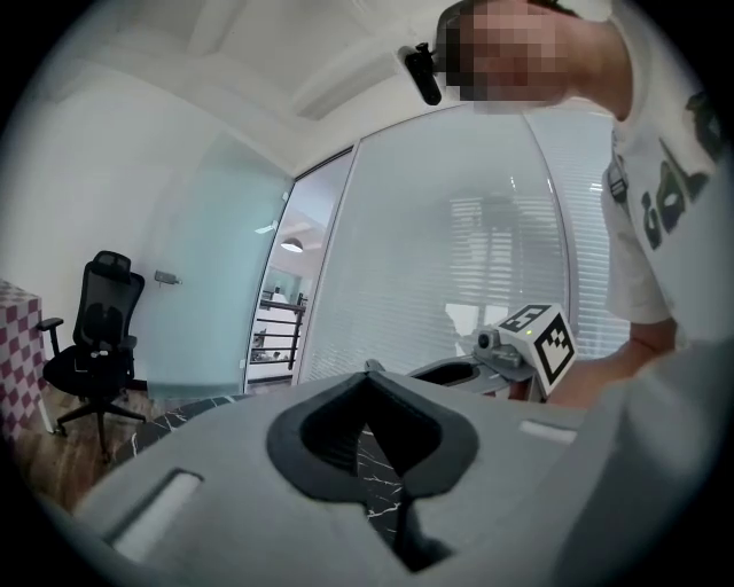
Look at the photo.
- the spot at (247, 242) z-depth: 4.6 feet.
- depth at the spot at (489, 279): 1.7 feet.
- camera-to-spot at (215, 378) distance: 4.0 feet.
